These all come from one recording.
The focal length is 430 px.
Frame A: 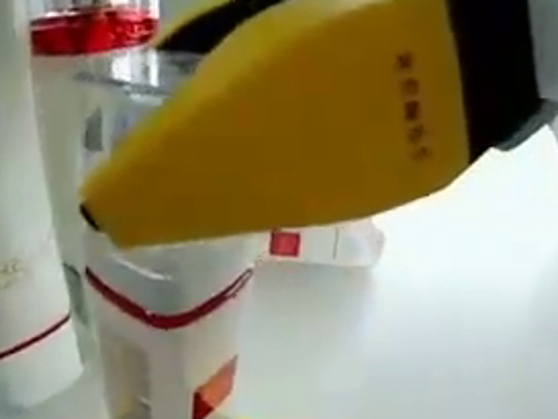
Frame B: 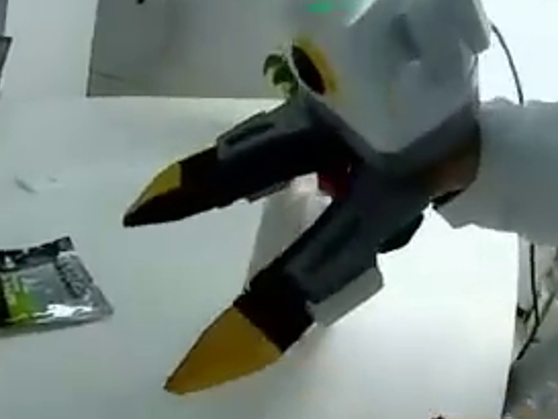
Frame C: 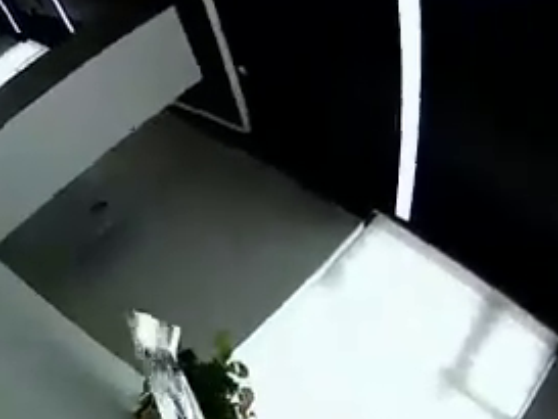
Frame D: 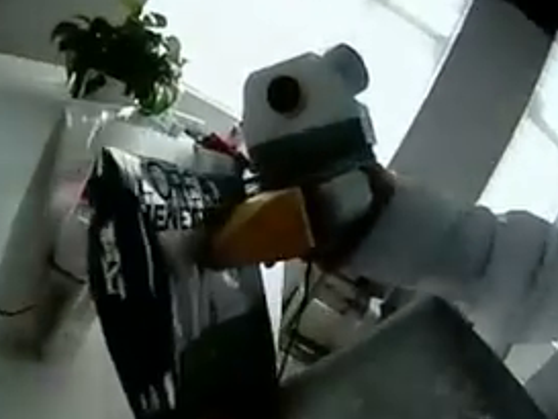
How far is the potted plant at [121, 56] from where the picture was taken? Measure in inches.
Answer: About 39.5 inches.
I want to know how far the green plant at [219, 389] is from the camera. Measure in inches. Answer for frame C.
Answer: About 44.1 inches.
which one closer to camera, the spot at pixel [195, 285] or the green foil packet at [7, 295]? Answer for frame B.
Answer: The green foil packet at [7, 295].
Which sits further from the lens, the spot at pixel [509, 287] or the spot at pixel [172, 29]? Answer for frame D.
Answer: The spot at pixel [172, 29].
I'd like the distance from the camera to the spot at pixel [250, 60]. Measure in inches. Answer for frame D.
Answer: About 98.7 inches.
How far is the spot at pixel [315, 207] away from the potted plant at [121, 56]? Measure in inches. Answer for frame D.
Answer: About 39.0 inches.
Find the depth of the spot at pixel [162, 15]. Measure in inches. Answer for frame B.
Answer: About 124.2 inches.
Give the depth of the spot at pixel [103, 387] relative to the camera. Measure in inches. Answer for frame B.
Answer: About 9.5 inches.
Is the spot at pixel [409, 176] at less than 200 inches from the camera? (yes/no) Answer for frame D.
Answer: Yes.
